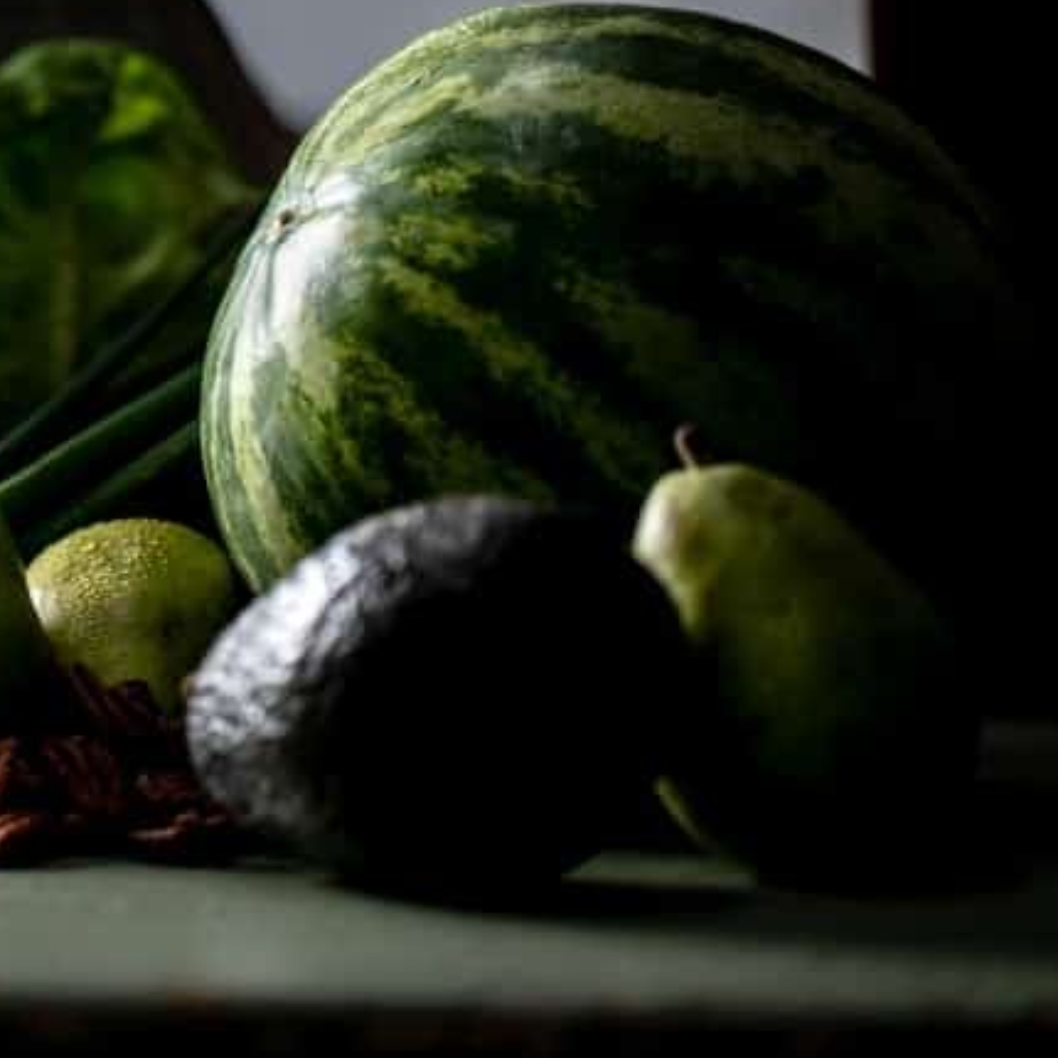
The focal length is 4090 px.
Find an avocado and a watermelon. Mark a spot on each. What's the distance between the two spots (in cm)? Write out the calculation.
Avocado: at (444, 697), depth ≈ 82.9 cm
Watermelon: at (606, 286), depth ≈ 92.9 cm
Gap across the image ≈ 9.6 cm
Depth gap = 92.9 - 82.9 = 10.0 cm
Total distance = sqrt(gap across the image^2 + depth gap^2) = sqrt(9.6^2 + 10.0^2) = 13.9 cm
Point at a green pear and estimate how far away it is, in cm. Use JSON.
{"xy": [805, 685], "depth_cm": 84.3}
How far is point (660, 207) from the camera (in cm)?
93.4
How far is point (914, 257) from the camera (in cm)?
93.6
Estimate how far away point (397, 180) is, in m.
0.958
